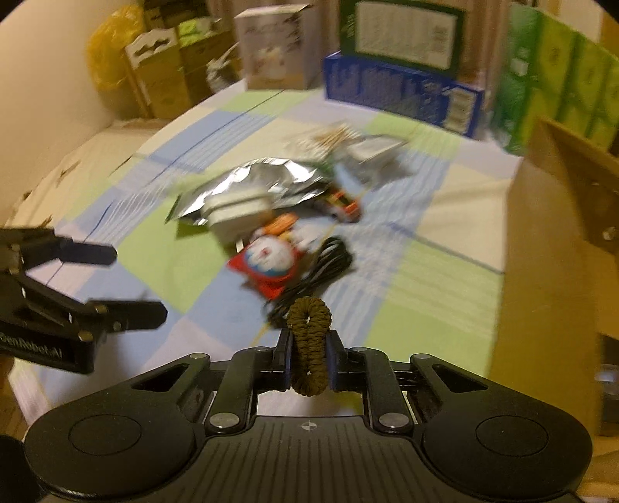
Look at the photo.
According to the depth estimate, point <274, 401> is 0.194 metres from the camera.
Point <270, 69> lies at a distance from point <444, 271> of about 0.509 metres.
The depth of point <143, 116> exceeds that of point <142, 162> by 0.757 metres.
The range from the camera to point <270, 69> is 0.483 metres.
